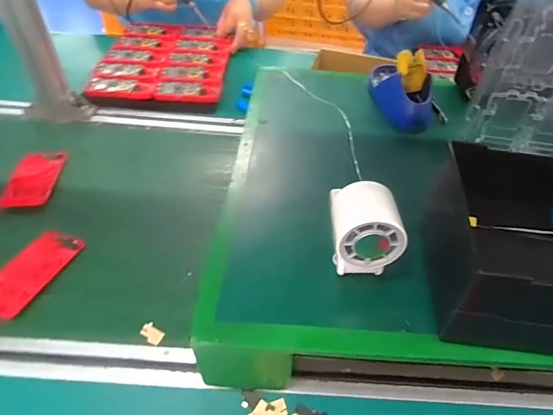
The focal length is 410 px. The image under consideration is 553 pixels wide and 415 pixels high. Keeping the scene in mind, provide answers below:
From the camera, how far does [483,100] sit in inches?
13.92

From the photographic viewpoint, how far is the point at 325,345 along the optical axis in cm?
38.0

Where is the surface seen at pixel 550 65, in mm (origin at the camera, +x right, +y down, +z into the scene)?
(227, -117, 321)

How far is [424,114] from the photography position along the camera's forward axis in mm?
580

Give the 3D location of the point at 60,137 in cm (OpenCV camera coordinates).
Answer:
(-36.2, -12.0, 73.4)

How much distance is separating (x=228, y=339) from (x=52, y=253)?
308mm

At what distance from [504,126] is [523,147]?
35mm

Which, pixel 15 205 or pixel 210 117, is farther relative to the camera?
pixel 210 117

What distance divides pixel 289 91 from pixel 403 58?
18.5 cm

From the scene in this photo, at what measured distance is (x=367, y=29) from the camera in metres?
1.05

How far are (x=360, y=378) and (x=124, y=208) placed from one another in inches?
15.34

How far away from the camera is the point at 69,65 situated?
1.05 meters

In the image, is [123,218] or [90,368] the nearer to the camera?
[90,368]

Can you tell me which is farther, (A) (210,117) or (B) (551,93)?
(A) (210,117)

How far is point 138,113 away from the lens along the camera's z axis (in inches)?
30.72

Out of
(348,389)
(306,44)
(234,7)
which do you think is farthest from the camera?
(306,44)

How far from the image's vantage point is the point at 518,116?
36.8 cm

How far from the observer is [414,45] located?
39.34 inches

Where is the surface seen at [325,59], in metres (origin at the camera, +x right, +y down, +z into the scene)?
(0.106, -0.315, 0.869)

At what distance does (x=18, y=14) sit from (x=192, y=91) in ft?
0.92

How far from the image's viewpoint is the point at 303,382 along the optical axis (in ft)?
1.48

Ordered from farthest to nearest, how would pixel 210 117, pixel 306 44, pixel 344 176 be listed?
1. pixel 306 44
2. pixel 210 117
3. pixel 344 176

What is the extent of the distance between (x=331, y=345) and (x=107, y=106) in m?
0.62
